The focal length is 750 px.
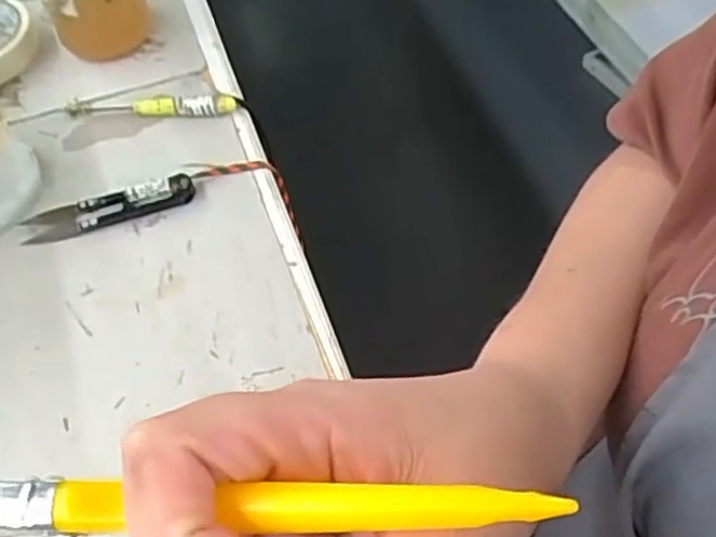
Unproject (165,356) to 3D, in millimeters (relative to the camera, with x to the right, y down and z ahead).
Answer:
(-102, 48, 396)

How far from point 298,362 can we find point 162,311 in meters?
0.085

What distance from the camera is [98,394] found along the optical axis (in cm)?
38.4

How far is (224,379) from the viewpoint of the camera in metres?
0.385

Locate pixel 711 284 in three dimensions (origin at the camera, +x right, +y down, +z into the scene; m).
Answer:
(0.106, 0.006, 0.225)

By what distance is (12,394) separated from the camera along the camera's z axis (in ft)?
1.269

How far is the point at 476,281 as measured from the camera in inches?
84.33

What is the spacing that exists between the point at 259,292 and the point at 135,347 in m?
0.072

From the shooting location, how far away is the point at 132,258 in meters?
0.436

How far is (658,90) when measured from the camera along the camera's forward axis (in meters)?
0.347

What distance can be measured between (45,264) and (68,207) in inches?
1.58

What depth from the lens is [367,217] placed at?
2.144 m

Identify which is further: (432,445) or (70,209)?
(70,209)

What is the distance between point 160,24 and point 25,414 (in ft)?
1.019

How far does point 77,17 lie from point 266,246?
8.71 inches

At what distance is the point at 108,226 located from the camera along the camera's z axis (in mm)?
452

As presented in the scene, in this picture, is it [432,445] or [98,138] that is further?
[98,138]

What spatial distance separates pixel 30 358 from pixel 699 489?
33.6cm

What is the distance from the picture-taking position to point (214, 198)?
0.464m

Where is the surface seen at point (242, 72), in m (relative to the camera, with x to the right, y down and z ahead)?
(-0.281, -0.461, 1.926)
